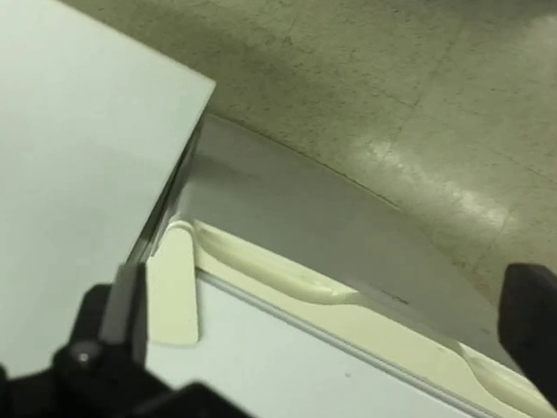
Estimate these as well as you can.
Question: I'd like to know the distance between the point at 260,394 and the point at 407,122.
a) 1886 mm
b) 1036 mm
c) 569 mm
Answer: b)

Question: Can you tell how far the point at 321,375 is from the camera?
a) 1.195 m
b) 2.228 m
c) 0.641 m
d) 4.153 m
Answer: c)

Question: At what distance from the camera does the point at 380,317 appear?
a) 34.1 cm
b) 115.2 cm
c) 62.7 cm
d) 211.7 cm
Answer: c)

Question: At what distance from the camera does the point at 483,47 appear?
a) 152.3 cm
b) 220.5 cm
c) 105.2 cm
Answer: a)

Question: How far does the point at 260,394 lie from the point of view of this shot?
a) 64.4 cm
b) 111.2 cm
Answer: a)

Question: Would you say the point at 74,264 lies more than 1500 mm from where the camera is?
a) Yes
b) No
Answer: b)

